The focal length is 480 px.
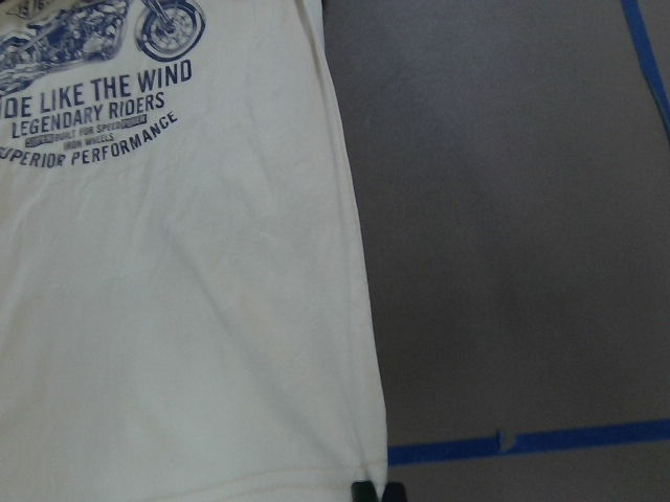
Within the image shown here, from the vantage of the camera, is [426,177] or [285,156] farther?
[426,177]

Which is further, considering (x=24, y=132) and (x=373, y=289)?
(x=24, y=132)

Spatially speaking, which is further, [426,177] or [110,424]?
[426,177]

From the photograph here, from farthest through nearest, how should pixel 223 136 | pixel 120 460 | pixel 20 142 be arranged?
1. pixel 20 142
2. pixel 223 136
3. pixel 120 460

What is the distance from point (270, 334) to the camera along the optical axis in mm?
248

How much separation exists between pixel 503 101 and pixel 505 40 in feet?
0.145

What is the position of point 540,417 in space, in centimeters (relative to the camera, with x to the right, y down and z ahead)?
(11.3, 9.3, 26.7)

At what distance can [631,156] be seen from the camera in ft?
0.952

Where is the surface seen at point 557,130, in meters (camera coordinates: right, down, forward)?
(0.137, -0.074, 0.299)

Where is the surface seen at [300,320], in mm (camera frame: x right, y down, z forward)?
(-18, 36, 246)

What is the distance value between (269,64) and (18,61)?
17.7 cm

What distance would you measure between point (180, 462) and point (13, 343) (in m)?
0.131

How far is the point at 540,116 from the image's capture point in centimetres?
30.2

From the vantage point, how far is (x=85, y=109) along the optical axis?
0.316 meters

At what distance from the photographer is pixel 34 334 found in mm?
288

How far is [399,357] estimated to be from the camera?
0.283 metres

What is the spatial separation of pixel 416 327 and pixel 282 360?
86 millimetres

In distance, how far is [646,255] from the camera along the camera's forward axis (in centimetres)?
27.8

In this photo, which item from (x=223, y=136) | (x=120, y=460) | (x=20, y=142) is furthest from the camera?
(x=20, y=142)

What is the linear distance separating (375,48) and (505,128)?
102mm

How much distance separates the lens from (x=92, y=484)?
0.850 feet

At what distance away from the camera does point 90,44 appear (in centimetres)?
32.4

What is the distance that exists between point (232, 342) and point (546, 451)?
18.0 cm
